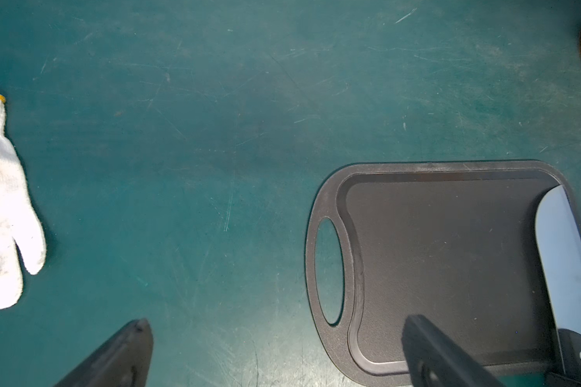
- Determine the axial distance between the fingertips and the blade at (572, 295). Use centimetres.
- approximately 12.6 centimetres
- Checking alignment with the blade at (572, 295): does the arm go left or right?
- right
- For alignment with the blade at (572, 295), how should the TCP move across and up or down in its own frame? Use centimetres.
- right: 31.1 centimetres; down: 14.9 centimetres
